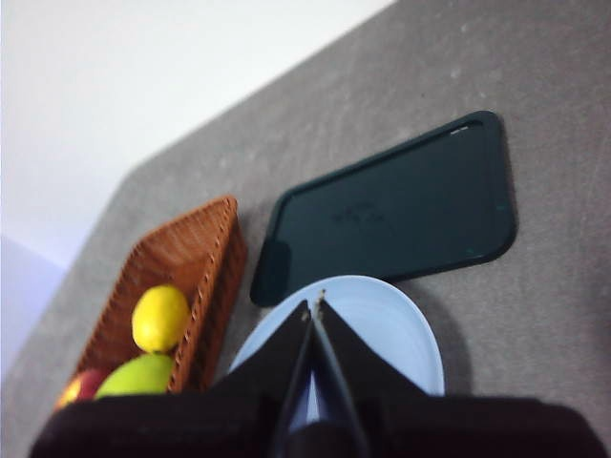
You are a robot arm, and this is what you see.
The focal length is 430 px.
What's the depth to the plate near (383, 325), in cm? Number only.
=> 33.5
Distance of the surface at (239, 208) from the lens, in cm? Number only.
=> 60.7
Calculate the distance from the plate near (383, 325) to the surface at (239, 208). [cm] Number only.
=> 33.1
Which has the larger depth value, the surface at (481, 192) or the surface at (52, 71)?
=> surface at (52, 71)
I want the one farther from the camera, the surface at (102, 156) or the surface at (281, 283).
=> surface at (102, 156)
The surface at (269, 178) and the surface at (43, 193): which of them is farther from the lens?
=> surface at (43, 193)
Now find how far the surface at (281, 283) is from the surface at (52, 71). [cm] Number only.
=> 75.4
